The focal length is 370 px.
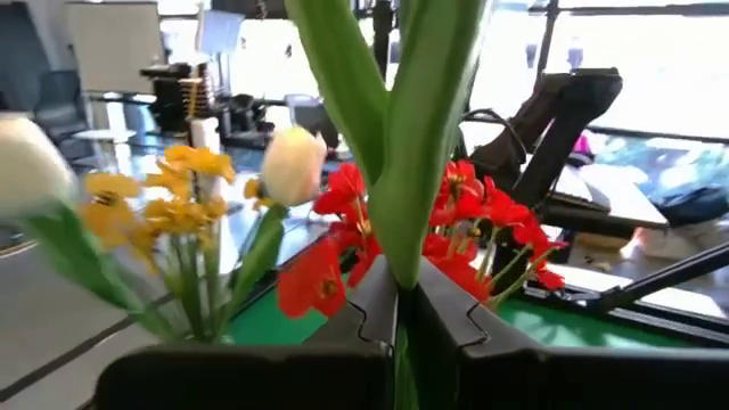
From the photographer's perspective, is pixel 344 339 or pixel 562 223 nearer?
pixel 344 339

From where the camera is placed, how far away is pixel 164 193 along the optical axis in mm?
257

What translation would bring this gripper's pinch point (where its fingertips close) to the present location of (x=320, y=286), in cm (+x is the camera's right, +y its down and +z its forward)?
(-2.9, 1.2, 3.8)

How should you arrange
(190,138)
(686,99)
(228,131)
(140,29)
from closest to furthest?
(190,138), (228,131), (686,99), (140,29)

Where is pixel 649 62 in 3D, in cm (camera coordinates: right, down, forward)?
(208.0, -108.3, 269.1)

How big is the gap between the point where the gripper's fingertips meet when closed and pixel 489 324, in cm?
4.5

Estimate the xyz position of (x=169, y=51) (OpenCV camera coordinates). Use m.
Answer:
(-1.901, -1.501, 3.494)

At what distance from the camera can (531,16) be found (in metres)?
2.795

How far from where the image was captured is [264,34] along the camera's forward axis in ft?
11.229

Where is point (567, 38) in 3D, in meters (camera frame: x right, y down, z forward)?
(1.543, -1.318, 2.821)

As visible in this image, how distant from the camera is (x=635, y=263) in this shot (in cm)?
253.3

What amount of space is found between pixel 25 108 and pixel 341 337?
4.392 meters

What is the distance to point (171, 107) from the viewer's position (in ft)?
7.274

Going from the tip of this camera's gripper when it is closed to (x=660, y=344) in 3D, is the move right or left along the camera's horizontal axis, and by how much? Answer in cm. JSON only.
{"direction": "right", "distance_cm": 41.6}

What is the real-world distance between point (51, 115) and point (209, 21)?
166.0 cm

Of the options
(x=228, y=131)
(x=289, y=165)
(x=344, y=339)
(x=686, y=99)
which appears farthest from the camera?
(x=686, y=99)

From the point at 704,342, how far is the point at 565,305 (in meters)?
0.185

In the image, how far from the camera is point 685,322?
0.568m

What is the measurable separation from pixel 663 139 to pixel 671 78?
0.444 meters

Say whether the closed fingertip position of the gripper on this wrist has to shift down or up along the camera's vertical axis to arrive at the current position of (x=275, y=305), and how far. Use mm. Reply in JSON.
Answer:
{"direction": "down", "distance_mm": 133}

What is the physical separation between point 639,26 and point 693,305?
9.549ft

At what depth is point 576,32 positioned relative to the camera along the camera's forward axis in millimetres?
2791

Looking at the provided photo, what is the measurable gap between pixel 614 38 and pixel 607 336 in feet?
9.911

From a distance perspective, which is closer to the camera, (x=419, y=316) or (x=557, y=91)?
(x=419, y=316)

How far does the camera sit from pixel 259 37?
3.437 m

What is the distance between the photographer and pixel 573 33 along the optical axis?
2801mm

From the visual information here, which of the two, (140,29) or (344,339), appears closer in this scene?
(344,339)
